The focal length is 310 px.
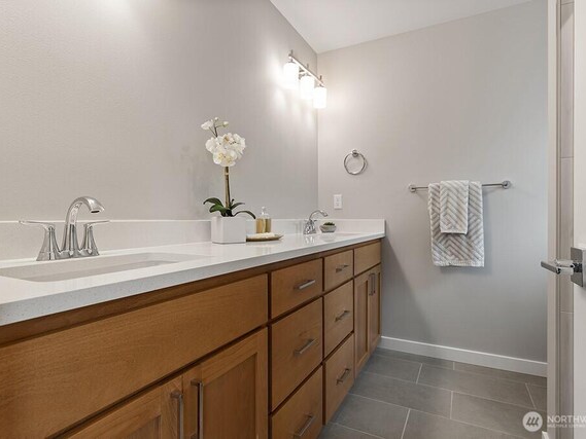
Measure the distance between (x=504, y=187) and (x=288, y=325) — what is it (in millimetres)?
1716

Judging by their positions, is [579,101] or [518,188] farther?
[518,188]

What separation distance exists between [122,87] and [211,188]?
0.55 metres

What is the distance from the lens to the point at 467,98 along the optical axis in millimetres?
2053

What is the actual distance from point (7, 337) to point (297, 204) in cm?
189

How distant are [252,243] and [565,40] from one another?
1.37m

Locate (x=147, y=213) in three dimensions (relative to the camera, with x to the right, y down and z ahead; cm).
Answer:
(-55, -2, 117)

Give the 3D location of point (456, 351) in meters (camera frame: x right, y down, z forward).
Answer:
(1.10, 0.89, 2.08)

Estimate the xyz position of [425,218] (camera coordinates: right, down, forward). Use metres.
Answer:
(0.93, -0.01, 2.16)

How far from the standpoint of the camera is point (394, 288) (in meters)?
2.27

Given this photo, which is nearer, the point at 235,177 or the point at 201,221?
the point at 201,221

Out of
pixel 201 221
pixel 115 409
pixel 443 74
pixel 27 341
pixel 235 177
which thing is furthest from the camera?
pixel 443 74

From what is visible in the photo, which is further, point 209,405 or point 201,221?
point 201,221

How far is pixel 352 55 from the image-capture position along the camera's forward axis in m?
2.41

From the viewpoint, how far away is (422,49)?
86.0 inches

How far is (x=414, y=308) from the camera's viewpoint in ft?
7.23

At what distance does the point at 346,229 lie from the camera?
7.97 ft

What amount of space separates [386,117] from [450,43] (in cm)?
61

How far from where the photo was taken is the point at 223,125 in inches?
52.3

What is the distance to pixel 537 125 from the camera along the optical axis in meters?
1.87

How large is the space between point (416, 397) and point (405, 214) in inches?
45.5

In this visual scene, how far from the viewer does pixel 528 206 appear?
1.89 meters

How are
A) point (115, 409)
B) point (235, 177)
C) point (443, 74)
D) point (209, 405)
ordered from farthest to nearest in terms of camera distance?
1. point (443, 74)
2. point (235, 177)
3. point (209, 405)
4. point (115, 409)
